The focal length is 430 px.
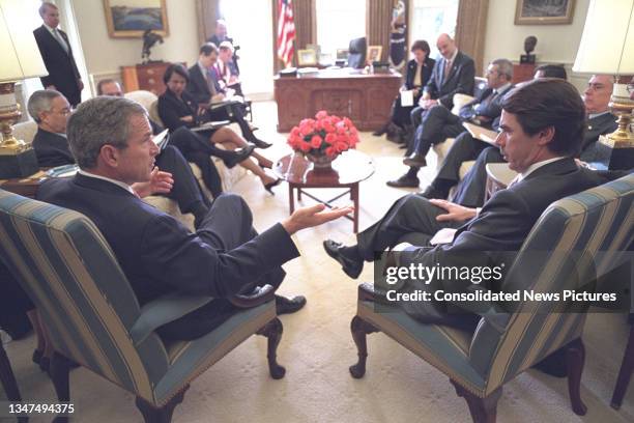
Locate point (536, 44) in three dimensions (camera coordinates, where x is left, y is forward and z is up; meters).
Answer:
(-2.97, 5.79, 2.26)

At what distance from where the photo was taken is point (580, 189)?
4.08 ft

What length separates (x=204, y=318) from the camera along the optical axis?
4.61ft

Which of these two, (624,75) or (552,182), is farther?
(624,75)

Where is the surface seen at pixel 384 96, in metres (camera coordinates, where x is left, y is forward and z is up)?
(-0.92, 5.79, 1.55)

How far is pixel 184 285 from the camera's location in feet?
4.00

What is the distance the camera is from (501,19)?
627 centimetres

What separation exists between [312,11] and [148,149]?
7.06m

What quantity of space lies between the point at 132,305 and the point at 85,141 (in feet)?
1.59

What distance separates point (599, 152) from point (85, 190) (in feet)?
7.45

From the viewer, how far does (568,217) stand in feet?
3.16

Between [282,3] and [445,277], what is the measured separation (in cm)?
711

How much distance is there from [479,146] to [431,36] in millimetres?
4865

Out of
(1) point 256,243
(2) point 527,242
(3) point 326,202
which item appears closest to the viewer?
(2) point 527,242

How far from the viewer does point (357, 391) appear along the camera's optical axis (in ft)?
5.62

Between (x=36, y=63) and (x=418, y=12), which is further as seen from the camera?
(x=418, y=12)

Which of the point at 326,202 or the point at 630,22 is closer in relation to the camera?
the point at 630,22

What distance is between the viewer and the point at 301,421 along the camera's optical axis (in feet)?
5.20

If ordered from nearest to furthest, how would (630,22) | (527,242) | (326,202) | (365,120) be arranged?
1. (527,242)
2. (630,22)
3. (326,202)
4. (365,120)

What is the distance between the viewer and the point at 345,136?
9.74 feet

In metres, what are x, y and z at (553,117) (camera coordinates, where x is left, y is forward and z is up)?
(-0.69, 1.24, 0.27)

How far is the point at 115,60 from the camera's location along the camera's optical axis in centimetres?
589

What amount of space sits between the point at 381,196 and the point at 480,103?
125 centimetres
